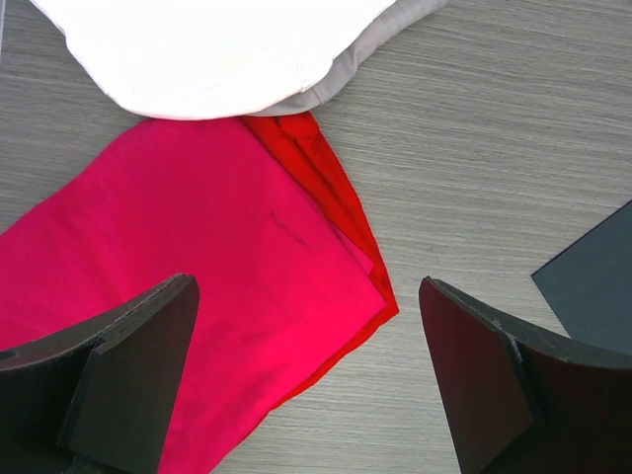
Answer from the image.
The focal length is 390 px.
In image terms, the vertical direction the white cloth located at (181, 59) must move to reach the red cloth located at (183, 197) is down.
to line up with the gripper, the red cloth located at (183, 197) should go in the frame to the right.
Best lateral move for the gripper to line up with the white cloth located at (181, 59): left.
